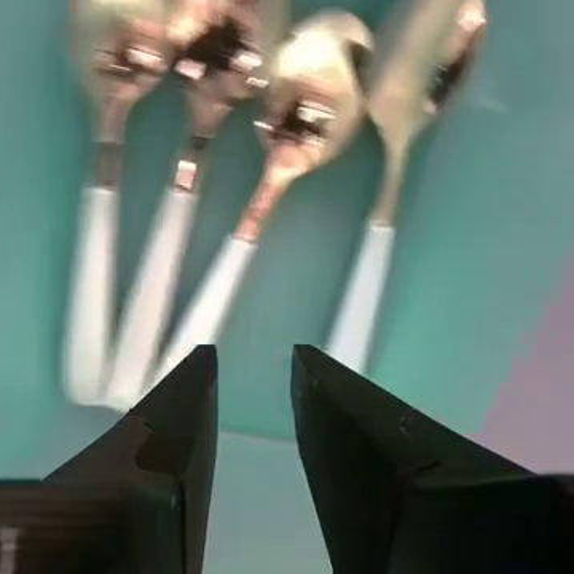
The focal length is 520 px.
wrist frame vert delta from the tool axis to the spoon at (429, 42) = up: 6.7 centimeters
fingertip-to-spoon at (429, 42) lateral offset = right: 4.5 centimeters
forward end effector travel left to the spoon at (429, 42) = 5.1 centimeters
